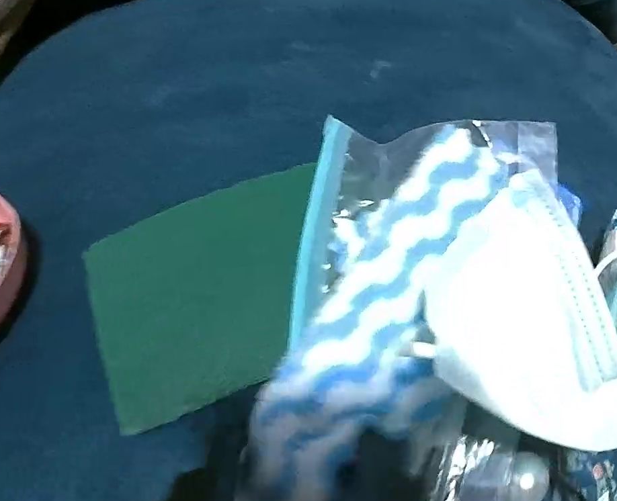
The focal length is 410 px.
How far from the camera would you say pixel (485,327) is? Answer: approx. 106 mm
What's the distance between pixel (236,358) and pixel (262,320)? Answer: approx. 19 mm
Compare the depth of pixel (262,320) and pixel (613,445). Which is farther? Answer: pixel (262,320)
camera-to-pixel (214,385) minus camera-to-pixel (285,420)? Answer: approx. 31 mm
